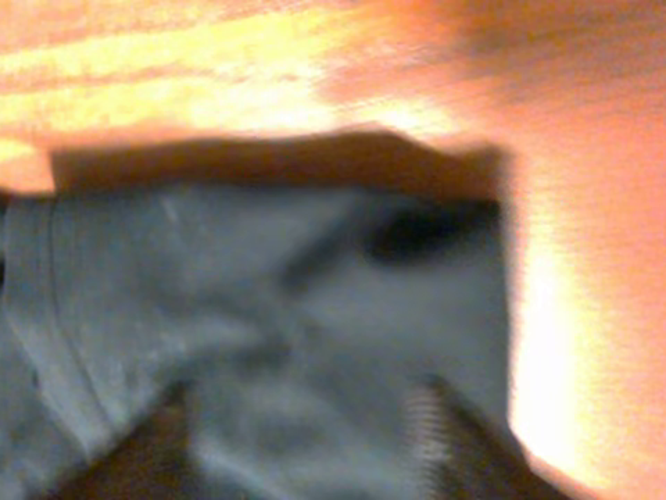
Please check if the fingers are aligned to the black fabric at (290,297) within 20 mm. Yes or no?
yes
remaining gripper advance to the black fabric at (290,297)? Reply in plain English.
Only counting the approach direction, the black fabric at (290,297) is forward of the fingertip plane by 58 mm.
